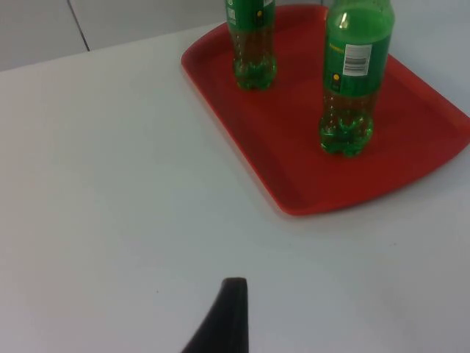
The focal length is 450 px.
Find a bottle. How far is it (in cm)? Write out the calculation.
Location: (360, 25)
Edges: (324, 75), (382, 79)
Size in the image = √((382 − 324)² + (79 − 75)²) = 58 px
Physical size ≈ 5.7 cm
Distance from the camera = focal length × physical size ÷ size in the image = 450 × 5.7 ÷ 58 = 44.2 cm
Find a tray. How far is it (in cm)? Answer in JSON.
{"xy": [421, 132], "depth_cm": 54.8}
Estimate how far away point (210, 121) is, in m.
0.60
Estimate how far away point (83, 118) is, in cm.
62.6
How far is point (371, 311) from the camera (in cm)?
41.4
